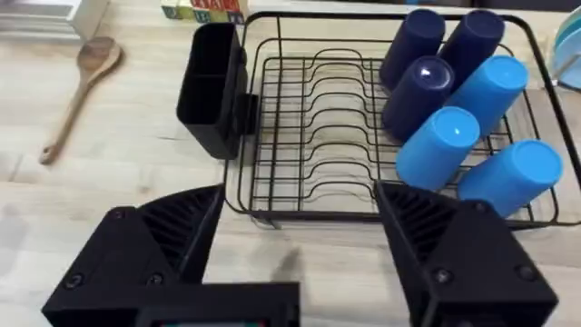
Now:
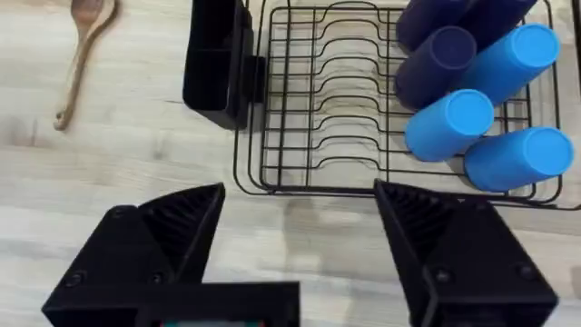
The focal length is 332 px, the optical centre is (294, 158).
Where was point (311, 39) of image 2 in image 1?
[301, 82]
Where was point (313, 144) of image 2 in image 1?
[305, 175]
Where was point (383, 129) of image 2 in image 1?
[374, 160]
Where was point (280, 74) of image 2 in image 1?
[272, 111]
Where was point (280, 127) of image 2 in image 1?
[272, 159]
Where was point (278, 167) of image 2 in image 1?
[268, 197]
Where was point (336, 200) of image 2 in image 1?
[329, 232]
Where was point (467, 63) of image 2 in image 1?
[447, 84]
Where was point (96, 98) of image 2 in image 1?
[88, 135]
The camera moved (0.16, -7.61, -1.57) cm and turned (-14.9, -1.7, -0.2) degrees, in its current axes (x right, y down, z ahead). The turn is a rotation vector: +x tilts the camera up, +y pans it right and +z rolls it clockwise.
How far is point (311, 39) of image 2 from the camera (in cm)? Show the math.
Match in image 1: (301, 82)
Lens distortion: small
With the camera's turn undone = (301, 82) rotated by (14.9, 1.7, 0.2) degrees = (313, -17)
Shift in y = -17 - 39 = -56 px
Pixels from centre = -17 - 158 = -175 px
Depth = (focal length * move down - pixels from centre * move ahead) / shift = (332 * (-7.61) - (-175) * (-1.57)) / (-56) = (-2526.52 - 274.75) / (-56) = -2801.27 / (-56) = 50.0 cm
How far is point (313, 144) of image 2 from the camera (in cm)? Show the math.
Match in image 1: (305, 175)
Lens distortion: small
With the camera's turn undone = (305, 175) rotated by (14.9, 1.7, 0.2) degrees = (315, 88)
Shift in y = 88 - 144 = -56 px
Pixels from centre = 88 - 158 = -70 px
Depth = (focal length * move down - pixels from centre * move ahead) / shift = (332 * (-7.61) - (-70) * (-1.57)) / (-56) = (-2526.52 - 109.9) / (-56) = -2636.42 / (-56) = 47.1 cm
